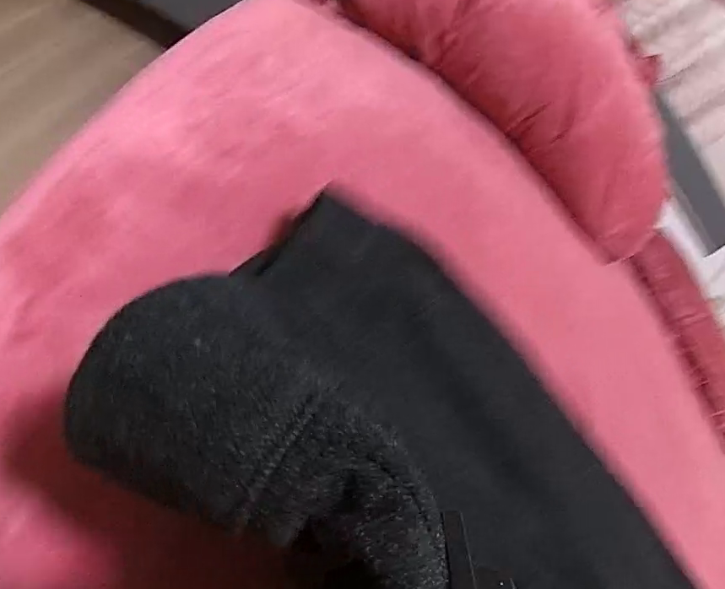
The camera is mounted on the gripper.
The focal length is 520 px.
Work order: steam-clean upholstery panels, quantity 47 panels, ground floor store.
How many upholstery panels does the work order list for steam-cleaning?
47 panels

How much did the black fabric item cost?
The photo can't show what it cost.

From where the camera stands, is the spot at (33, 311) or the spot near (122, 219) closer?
spot at (33, 311)

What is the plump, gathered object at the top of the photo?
It looks like a velvety cushion.

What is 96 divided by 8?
12

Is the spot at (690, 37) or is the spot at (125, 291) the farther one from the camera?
spot at (690, 37)

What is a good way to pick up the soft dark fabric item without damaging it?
Grip a fold gently and lift slowly

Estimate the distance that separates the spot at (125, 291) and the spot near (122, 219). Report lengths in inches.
1.9

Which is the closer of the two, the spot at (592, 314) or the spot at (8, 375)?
spot at (8, 375)

